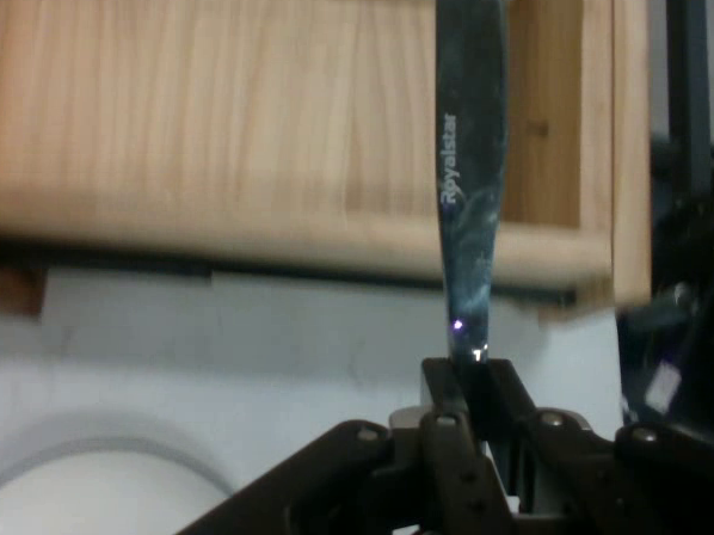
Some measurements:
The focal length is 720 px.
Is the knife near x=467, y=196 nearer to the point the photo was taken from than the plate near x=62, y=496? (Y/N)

Y.

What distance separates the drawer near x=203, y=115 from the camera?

Around 424 millimeters.

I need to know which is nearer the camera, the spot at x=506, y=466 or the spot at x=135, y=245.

That's the spot at x=506, y=466.

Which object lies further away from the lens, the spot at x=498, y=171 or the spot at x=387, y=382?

The more distant is the spot at x=387, y=382.

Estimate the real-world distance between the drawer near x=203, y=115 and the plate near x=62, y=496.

My estimate is 224 millimeters.

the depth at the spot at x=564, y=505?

117 millimeters or so.

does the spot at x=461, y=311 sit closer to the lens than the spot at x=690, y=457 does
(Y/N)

N.

